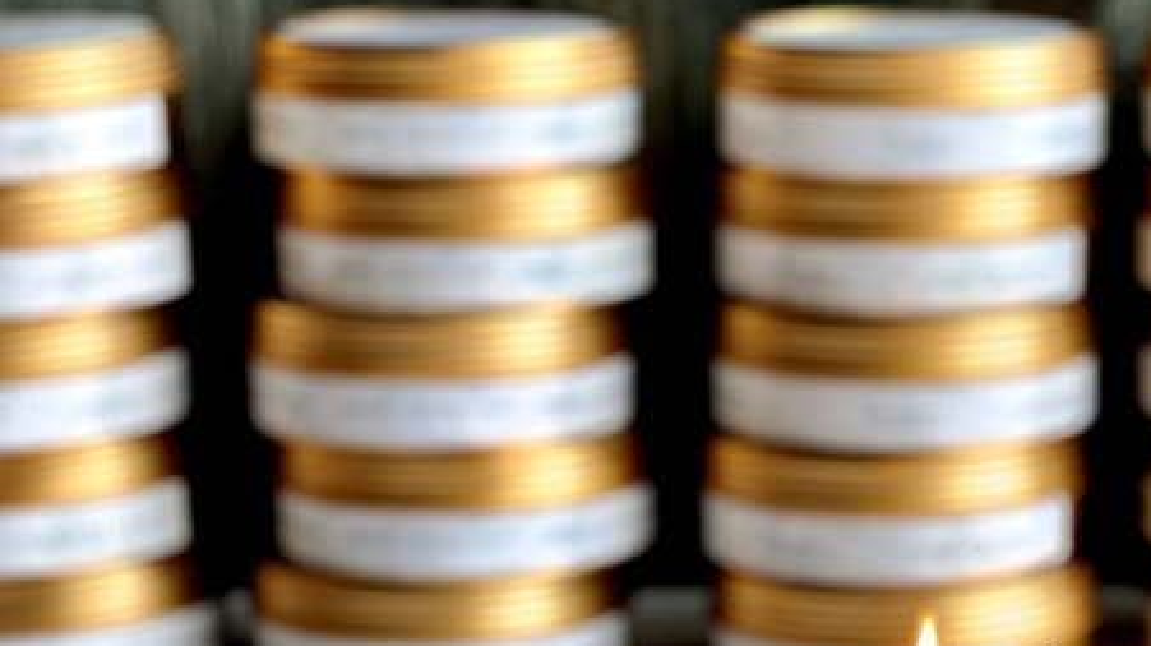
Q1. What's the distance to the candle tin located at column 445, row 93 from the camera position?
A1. about 98.8 cm

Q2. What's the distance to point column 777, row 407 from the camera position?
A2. about 101.5 cm

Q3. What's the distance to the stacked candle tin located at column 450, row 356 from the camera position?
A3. about 100.6 cm

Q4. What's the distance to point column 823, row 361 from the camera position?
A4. about 100.9 cm

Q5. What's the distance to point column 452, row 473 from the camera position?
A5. about 101.4 cm

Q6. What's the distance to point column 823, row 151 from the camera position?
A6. about 99.6 cm

